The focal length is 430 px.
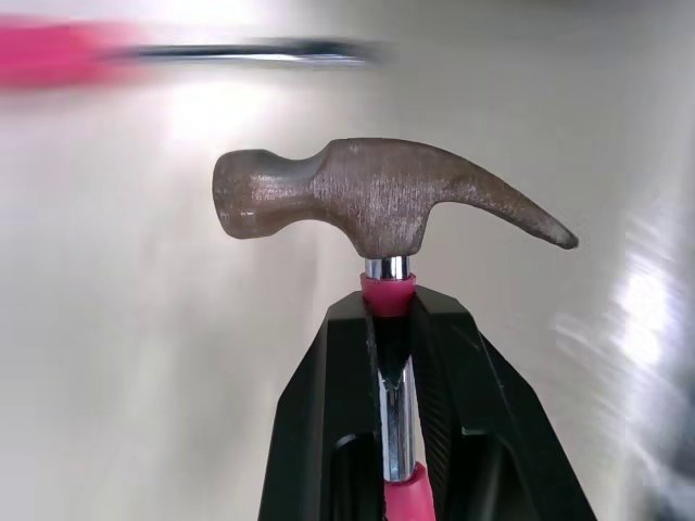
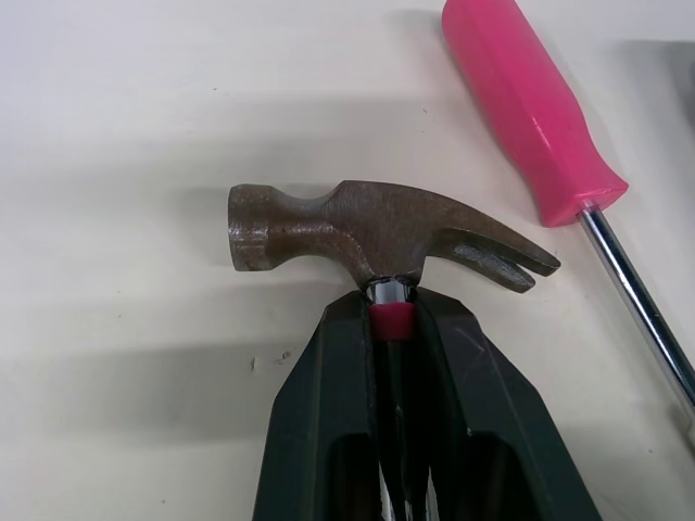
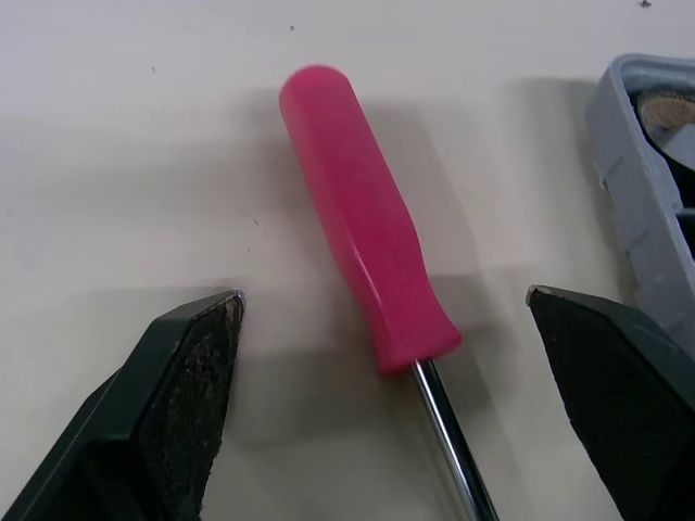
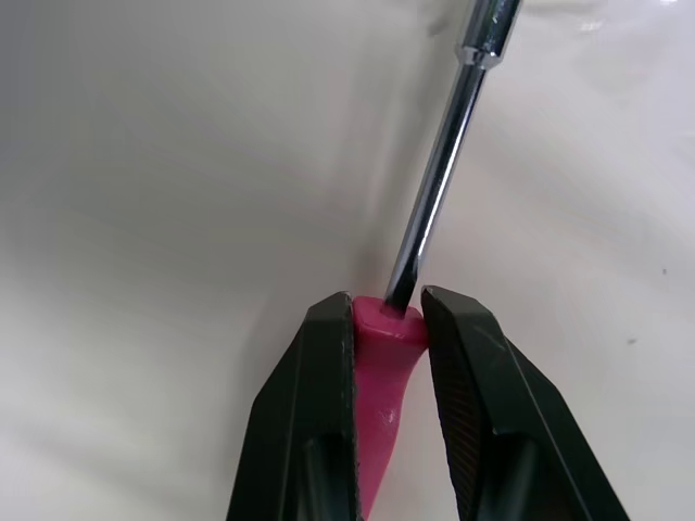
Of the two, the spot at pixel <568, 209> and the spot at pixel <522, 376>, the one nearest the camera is the spot at pixel <522, 376>.
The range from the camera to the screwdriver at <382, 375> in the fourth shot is nine centimetres.
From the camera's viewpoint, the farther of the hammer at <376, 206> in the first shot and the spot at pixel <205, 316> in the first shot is the spot at pixel <205, 316> in the first shot.
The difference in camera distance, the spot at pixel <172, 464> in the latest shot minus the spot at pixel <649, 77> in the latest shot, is three centimetres.
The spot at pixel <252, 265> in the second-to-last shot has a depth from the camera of eleven centimetres.
